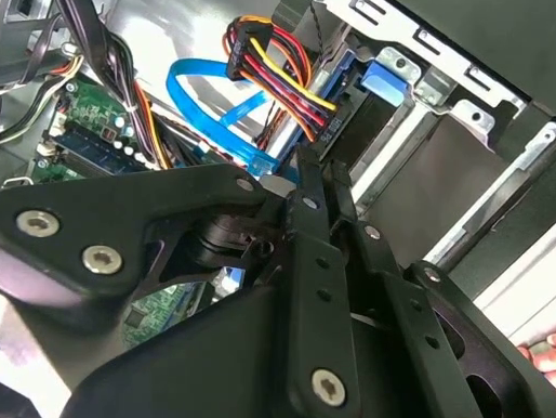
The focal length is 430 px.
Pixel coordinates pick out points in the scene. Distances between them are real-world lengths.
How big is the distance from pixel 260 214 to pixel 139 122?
0.176 meters

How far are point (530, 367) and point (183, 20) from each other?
30.0 centimetres

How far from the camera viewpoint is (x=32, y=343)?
68 millimetres

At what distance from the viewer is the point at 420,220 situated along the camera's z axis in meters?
0.248

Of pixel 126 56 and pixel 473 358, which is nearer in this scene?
pixel 473 358

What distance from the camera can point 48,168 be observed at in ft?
1.160

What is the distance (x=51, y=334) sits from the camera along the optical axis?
0.070m

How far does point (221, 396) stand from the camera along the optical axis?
6.4 centimetres

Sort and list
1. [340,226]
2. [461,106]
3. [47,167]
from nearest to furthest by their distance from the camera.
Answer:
[340,226]
[461,106]
[47,167]

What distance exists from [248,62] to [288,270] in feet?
0.361

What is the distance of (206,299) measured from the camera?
0.345 meters

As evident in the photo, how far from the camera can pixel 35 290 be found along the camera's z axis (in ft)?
0.225

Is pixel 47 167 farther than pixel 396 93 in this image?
Yes

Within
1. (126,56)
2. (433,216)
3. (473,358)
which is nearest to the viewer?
(473,358)

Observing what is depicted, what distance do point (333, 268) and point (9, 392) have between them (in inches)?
13.98

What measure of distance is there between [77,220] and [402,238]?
213 mm

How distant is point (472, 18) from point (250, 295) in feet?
0.370

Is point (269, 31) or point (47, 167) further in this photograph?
point (47, 167)

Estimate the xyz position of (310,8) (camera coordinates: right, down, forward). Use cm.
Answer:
(1.1, -6.9, 14.6)

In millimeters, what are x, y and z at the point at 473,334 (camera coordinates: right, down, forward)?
(49, 31, 106)

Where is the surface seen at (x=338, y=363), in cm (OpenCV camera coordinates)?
(1.0, 2.5, 7.1)

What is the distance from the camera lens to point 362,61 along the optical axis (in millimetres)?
159

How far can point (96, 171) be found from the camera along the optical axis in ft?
1.111
